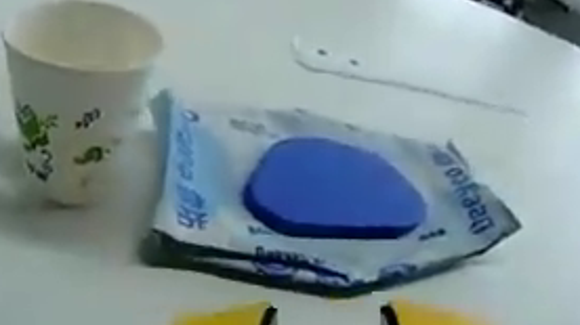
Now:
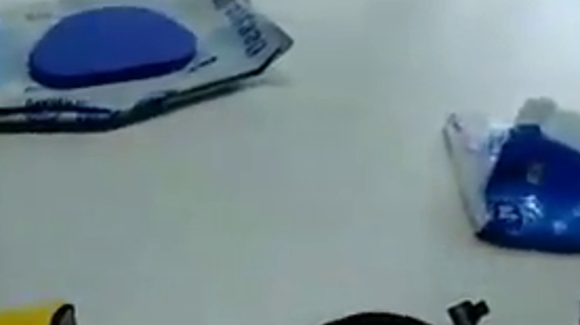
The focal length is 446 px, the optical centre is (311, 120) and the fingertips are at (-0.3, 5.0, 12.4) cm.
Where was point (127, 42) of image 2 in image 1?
[355, 192]
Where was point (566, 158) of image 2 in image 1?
out of view
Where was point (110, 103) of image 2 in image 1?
[347, 267]
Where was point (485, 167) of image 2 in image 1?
out of view
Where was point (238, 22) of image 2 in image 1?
[461, 189]
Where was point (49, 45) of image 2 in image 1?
[269, 174]
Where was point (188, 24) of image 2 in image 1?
[414, 181]
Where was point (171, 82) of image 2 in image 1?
[407, 253]
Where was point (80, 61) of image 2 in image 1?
[309, 206]
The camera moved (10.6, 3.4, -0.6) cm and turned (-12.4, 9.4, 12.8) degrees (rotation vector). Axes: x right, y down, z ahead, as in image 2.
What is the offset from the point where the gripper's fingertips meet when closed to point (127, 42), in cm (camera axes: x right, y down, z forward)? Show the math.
In image 1: (355, 192)
Lens distortion: too large to triangulate
Depth ≈ 26.6 cm
Right of the camera ≈ -11.8 cm
Down from the camera ≈ -5.0 cm
From the fingertips = (right, down, depth) − fingertips = (-11.8, -5.0, 26.6) − (-0.3, 5.0, 12.4) = (-11.5, -10.0, 14.2) cm
Would the fingertips close on that exact spot? no
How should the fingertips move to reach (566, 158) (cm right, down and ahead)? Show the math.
In image 1: out of view, so can't triangulate
Depth ≈ 26.3 cm
Right of the camera ≈ 17.1 cm
Down from the camera ≈ 2.6 cm
From the fingertips = (right, down, depth) − fingertips = (17.1, 2.6, 26.3) − (-0.3, 5.0, 12.4) = (17.4, -2.4, 13.9) cm
Would the fingertips close on that exact spot? no
